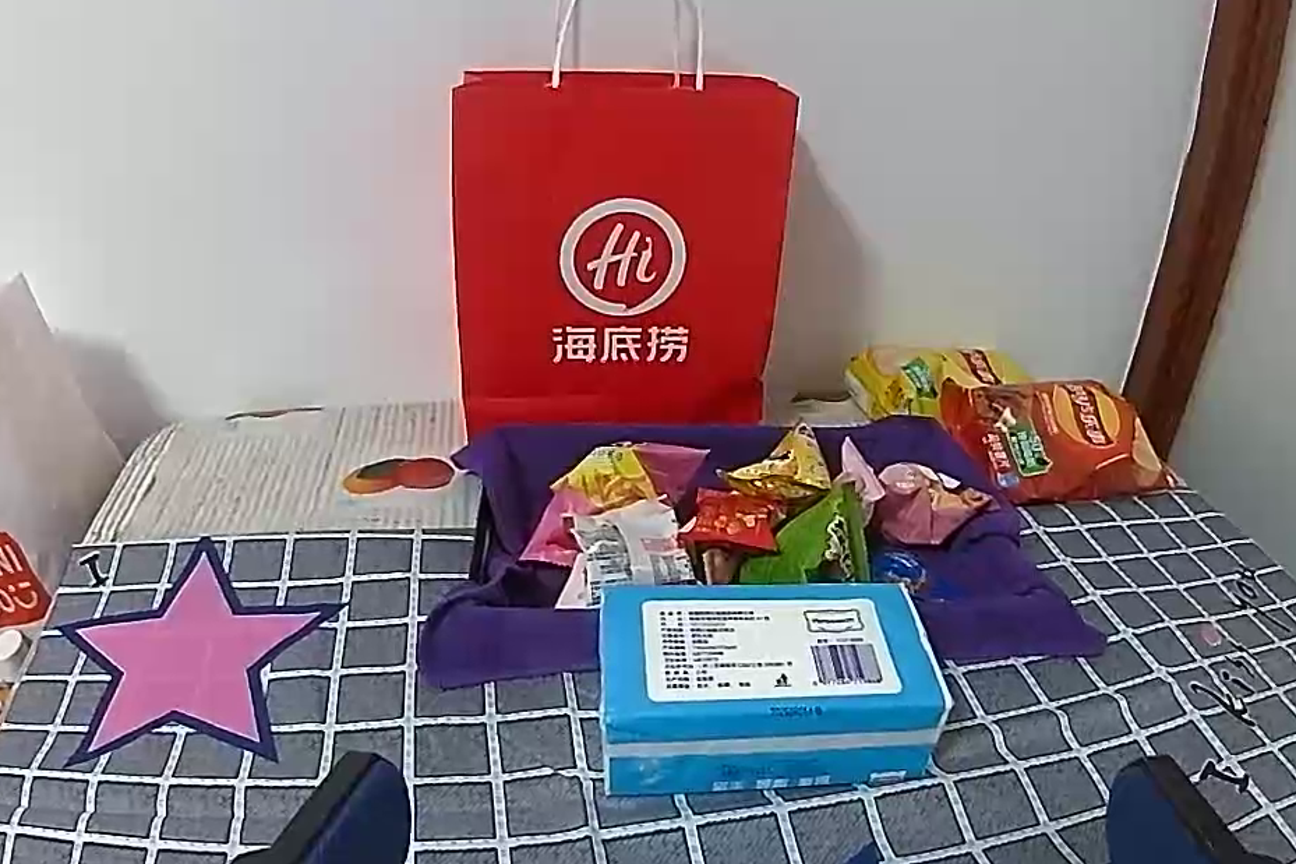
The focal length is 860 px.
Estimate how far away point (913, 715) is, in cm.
37.9
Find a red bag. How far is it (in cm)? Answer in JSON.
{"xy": [621, 207], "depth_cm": 53.1}
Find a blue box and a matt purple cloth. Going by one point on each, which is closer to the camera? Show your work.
Blue box: pixel (738, 686), depth ≈ 37.2 cm
Matt purple cloth: pixel (505, 623), depth ≈ 42.4 cm
Depths: 37.2 < 42.4
Answer: blue box
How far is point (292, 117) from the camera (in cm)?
51.9
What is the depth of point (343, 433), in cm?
62.7
